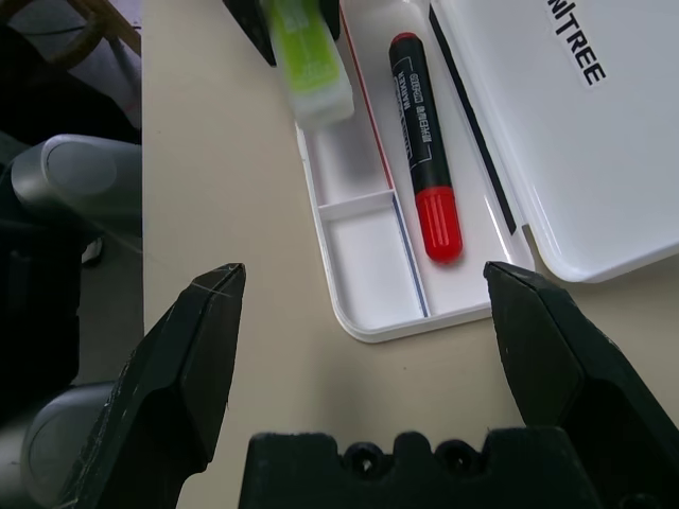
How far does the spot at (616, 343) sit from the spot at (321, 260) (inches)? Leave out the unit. 5.1
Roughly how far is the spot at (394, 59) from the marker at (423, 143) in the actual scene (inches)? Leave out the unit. 2.2
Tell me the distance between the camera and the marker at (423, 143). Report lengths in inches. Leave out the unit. 7.7
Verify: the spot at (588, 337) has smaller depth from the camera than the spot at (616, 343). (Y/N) Y
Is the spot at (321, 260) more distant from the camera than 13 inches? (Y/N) N
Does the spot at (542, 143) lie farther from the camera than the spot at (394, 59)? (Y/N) N
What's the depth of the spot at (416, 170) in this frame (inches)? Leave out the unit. 7.6
